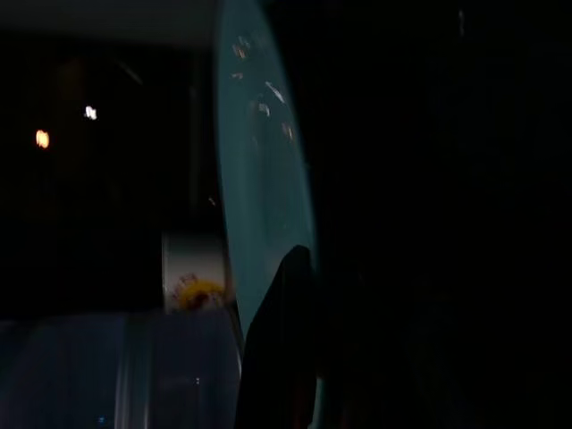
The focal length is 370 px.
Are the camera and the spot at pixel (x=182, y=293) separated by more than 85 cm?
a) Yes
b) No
b) No
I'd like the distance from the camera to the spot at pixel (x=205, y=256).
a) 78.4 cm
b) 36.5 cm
b) 36.5 cm
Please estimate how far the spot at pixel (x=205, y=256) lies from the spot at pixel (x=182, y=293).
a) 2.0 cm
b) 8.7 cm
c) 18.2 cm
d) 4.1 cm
d) 4.1 cm
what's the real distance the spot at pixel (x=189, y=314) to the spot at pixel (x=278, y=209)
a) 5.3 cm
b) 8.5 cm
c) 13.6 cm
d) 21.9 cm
d) 21.9 cm
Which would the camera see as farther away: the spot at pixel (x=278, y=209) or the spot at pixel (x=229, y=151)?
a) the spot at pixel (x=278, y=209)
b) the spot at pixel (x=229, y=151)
b) the spot at pixel (x=229, y=151)
